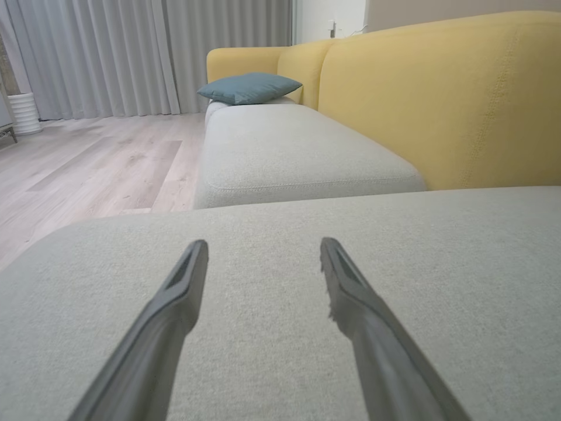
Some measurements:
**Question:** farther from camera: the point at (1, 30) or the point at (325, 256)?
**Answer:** point at (1, 30)

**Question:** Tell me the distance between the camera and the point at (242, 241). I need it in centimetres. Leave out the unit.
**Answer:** 35.5

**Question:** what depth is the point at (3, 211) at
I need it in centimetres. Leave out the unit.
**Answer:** 120.4

